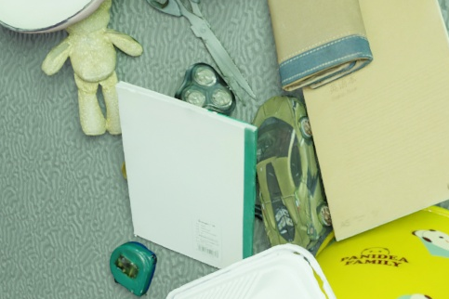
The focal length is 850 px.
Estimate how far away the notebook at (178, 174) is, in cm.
86.4
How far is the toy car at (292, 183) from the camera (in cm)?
82.1
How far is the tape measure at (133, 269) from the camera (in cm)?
96.6
